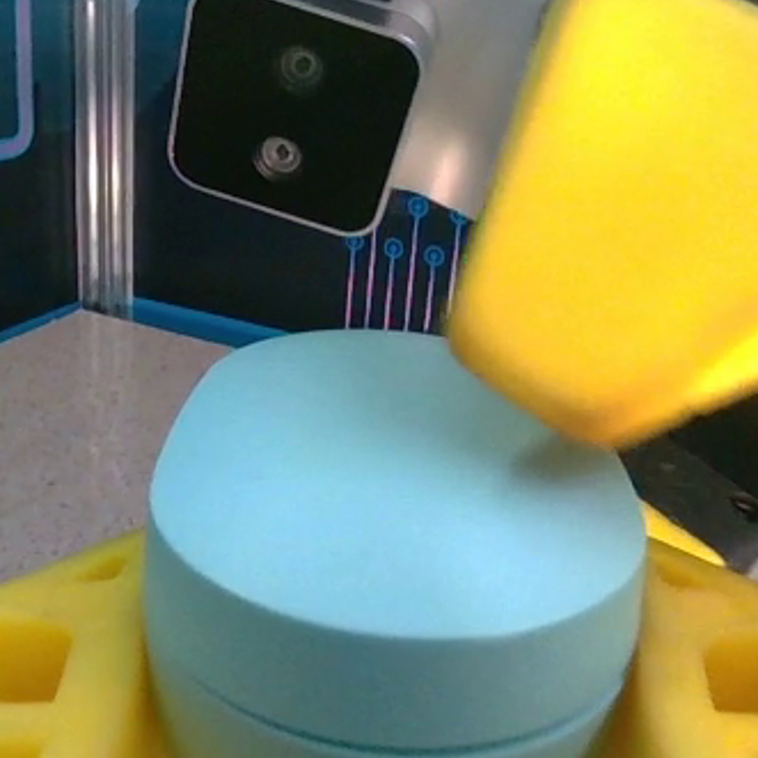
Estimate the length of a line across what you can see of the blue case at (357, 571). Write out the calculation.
Physical size ~ 3.5 cm
Edge pixels: (143, 571), (642, 571)
Apparent size = 642 - 143 = 499 px
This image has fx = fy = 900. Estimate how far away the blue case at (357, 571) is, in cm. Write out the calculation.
Depth = focal length * physical size / apparent size = 900 * 3.5 / 499 = 6.3 cm
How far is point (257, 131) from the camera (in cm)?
15.9
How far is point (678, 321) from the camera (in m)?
0.06
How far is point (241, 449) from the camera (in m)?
0.07
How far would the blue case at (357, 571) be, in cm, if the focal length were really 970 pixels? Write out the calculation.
Depth = focal length * physical size / apparent size = 970 * 3.5 / 499 = 6.8 cm
